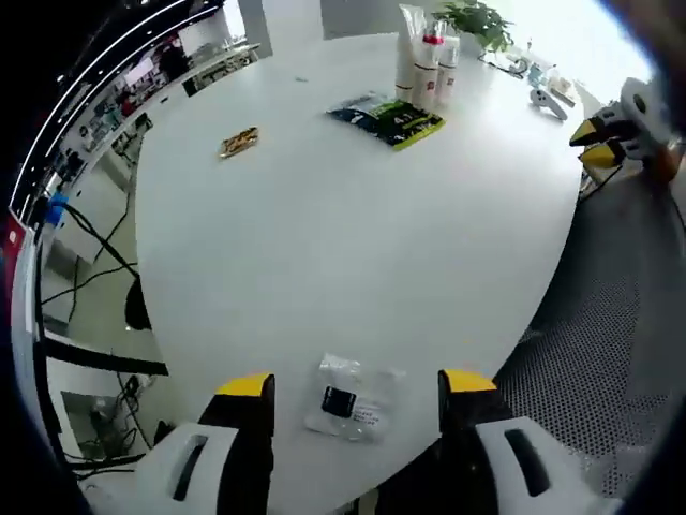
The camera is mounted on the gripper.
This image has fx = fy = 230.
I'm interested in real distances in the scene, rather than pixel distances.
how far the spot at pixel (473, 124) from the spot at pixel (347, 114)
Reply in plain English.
About 197 mm.
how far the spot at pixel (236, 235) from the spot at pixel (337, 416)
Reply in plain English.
About 191 mm.
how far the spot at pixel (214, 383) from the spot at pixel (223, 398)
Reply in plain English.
About 112 mm.
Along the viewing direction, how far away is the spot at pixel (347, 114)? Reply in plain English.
I'd estimate 274 mm.
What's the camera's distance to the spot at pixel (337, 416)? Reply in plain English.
It's roughly 145 mm from the lens.
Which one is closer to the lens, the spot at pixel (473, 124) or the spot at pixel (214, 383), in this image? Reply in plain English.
The spot at pixel (214, 383), by the look of it.
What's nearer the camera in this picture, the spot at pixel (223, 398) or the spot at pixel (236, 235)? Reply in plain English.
It looks like the spot at pixel (223, 398) is nearer.
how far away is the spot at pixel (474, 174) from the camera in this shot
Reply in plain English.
The camera is 223 mm from the spot at pixel (474, 174).
